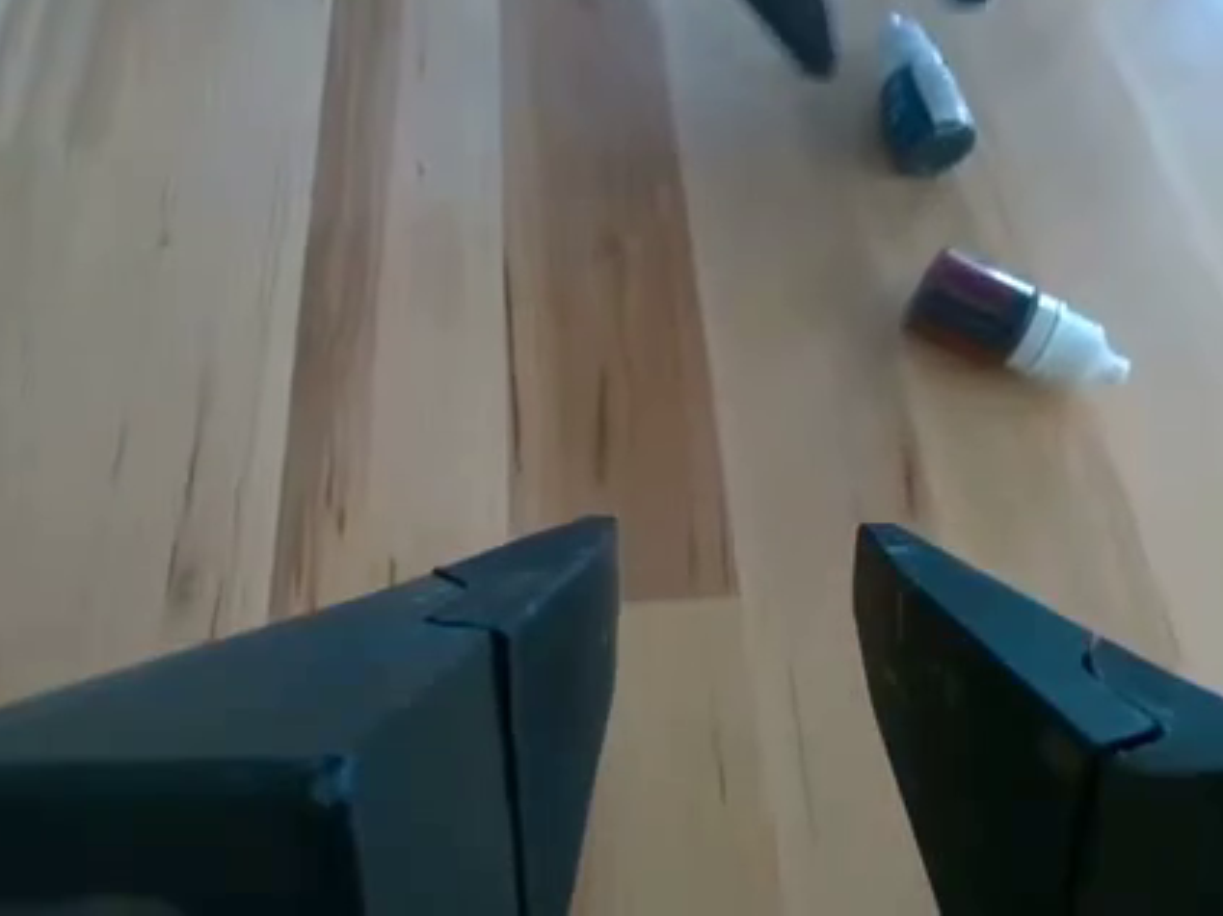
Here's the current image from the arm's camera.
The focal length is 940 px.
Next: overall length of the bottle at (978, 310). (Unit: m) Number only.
0.05

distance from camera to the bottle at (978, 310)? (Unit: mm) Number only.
205

